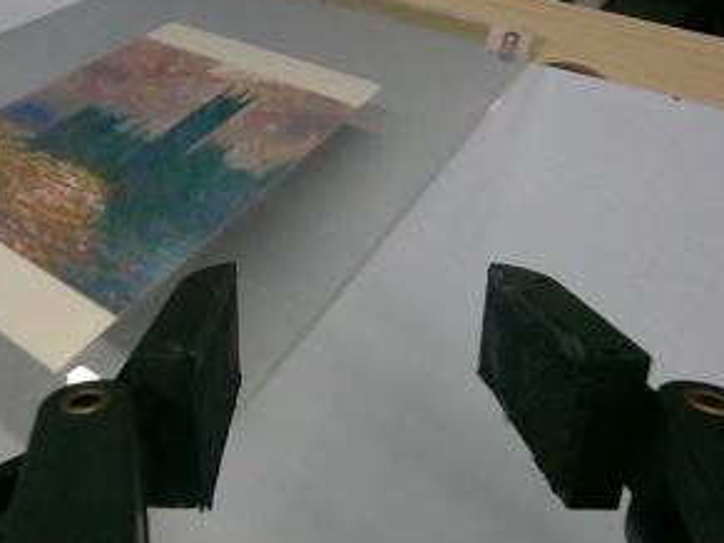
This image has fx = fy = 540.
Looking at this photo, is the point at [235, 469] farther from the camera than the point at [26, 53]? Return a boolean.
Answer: false
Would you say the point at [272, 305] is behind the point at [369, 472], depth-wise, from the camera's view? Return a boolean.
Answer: true
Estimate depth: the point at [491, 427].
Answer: around 0.185 m
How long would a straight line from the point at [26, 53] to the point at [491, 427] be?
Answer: around 0.345 m
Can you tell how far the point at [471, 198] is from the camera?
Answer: around 0.241 m
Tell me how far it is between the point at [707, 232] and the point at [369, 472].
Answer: around 0.165 m
